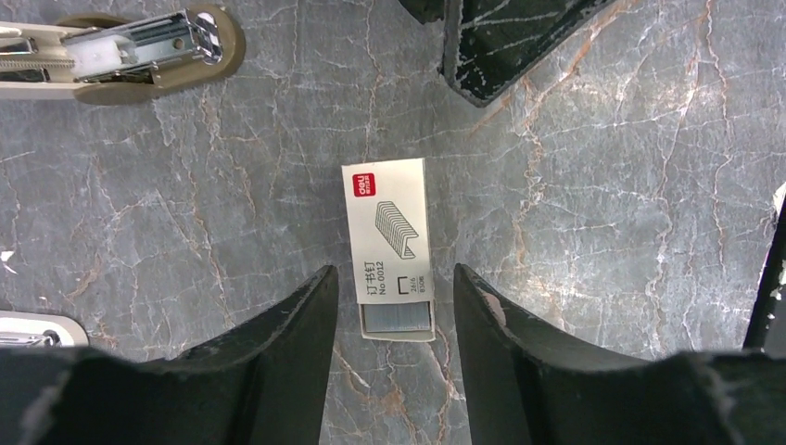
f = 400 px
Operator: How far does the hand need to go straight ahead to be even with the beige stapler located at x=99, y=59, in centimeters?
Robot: Something like 6.2 cm.
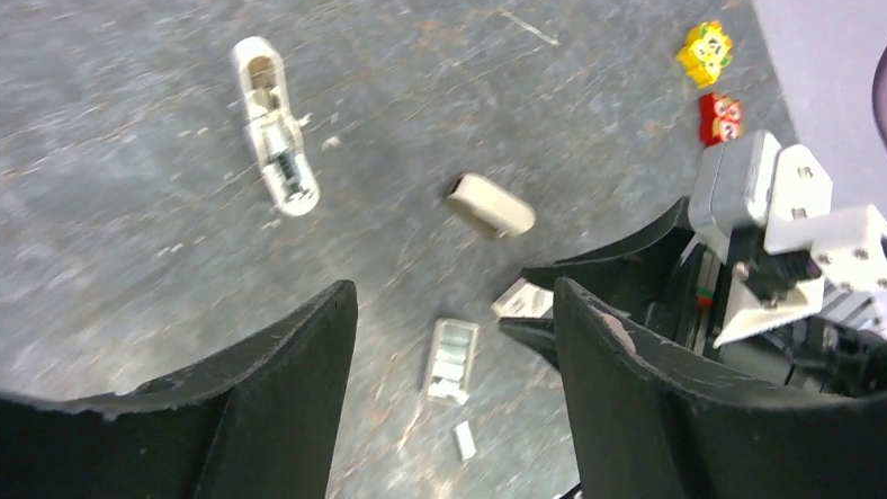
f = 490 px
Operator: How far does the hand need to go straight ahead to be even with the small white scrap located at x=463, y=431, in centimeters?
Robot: Something like 3.5 cm.
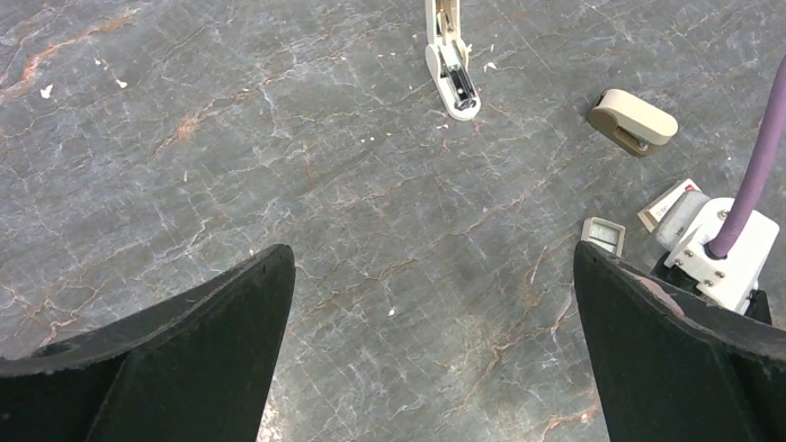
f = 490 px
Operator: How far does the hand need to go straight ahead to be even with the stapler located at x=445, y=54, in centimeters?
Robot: Something like 24.7 cm.
